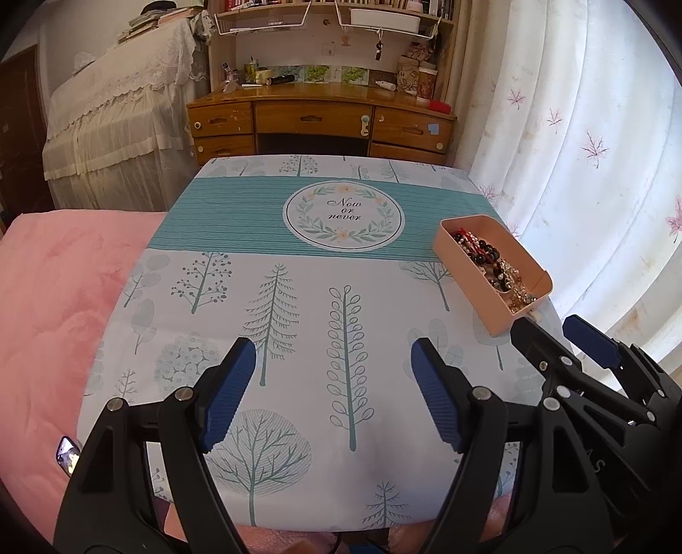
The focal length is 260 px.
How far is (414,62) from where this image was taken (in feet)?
3.393

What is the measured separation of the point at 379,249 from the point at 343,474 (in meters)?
0.296

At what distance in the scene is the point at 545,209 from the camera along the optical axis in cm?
41.3

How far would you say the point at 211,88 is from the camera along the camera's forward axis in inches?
41.46

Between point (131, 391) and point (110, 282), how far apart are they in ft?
1.342

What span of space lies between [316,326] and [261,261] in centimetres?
12.7

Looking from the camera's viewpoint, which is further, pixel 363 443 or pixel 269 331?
pixel 269 331

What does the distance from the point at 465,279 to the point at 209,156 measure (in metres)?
1.233

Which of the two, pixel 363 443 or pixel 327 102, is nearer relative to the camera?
pixel 363 443

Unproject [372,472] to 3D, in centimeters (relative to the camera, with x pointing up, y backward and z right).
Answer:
(-18.5, -18.2, 3.5)

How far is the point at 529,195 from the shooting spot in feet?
1.780

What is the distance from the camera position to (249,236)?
1.267 feet

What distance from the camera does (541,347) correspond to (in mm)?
100

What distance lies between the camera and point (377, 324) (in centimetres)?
29.4

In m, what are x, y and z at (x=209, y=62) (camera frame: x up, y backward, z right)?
(1.084, -0.941, -0.654)

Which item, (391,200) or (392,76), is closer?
(391,200)

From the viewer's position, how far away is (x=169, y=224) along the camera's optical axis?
40.3 cm

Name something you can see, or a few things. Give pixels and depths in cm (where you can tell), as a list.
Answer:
- pink blanket (56,307)
- tree-print cloth (299,239): 38.7 cm
- tray (469,292): 31.8 cm
